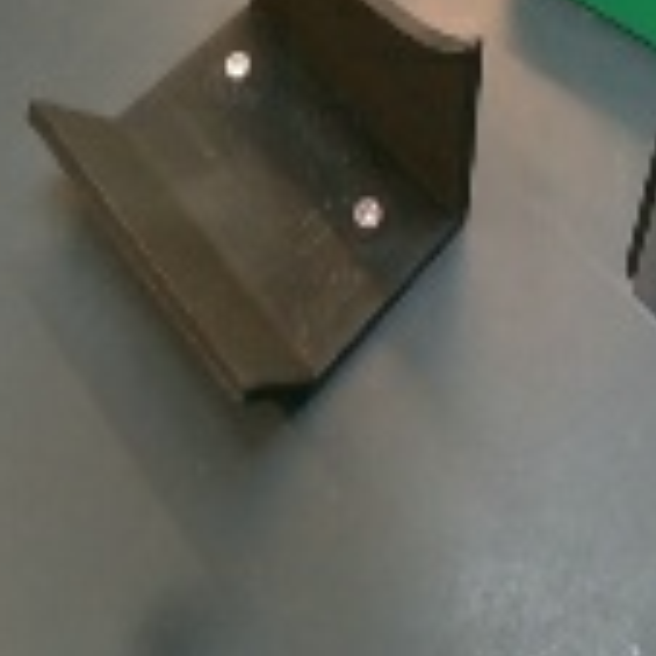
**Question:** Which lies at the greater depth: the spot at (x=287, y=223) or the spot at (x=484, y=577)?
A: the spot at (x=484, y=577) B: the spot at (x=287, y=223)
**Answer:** B

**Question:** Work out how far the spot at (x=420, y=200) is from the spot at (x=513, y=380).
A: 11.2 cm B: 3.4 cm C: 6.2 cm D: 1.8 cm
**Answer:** C

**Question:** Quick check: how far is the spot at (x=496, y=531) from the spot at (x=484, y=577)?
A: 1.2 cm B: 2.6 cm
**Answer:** A

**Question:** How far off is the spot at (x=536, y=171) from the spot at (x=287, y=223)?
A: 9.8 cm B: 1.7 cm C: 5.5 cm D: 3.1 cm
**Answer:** A

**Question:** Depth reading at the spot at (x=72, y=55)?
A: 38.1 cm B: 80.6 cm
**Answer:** A

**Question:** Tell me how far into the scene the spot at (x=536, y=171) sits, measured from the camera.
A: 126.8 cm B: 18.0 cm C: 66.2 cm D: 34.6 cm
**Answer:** D

